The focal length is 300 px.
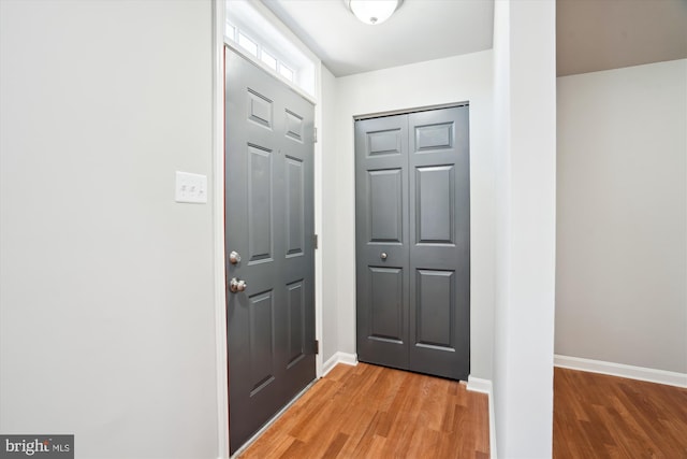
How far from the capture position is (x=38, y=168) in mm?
830

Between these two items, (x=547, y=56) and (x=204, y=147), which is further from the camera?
(x=204, y=147)

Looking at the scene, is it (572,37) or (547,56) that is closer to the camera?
(547,56)

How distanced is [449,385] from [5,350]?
2.34 metres

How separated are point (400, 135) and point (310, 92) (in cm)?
77

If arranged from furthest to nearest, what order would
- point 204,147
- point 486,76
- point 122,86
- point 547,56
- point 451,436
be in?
point 486,76, point 451,436, point 204,147, point 122,86, point 547,56

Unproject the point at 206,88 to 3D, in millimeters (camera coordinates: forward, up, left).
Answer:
(1354, 630, 613)

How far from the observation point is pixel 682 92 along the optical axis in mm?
2166

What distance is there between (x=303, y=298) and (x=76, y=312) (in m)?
1.36

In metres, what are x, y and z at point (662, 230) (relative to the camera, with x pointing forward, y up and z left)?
(2.21, -0.01, -2.34)

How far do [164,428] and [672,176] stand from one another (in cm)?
344

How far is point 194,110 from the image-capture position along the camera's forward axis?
1.30m

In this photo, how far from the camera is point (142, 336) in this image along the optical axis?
1092 mm

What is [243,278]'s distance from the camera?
160 centimetres

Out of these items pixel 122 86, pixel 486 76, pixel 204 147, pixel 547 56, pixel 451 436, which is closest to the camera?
pixel 547 56

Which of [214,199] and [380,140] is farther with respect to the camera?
[380,140]

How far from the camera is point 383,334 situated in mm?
2508

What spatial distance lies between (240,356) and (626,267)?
2.82 metres

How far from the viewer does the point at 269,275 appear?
5.91 feet

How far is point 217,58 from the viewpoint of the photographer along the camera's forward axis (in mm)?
1386

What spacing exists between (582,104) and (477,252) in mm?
1493

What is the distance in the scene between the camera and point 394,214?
2.44m

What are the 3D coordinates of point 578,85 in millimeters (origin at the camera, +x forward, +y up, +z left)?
(2404, 1144, -1865)
